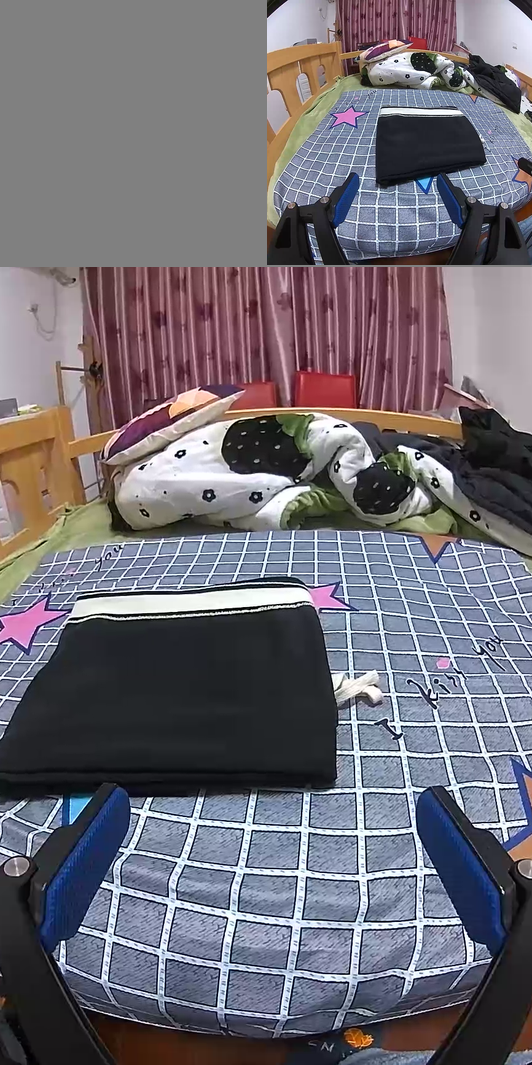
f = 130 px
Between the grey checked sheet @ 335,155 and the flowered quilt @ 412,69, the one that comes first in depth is the grey checked sheet.
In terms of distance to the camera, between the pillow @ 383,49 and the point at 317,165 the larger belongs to the pillow @ 383,49.
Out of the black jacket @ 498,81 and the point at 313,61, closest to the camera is the point at 313,61.
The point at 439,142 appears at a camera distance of 34.5cm.
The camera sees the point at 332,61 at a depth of 83.4cm.
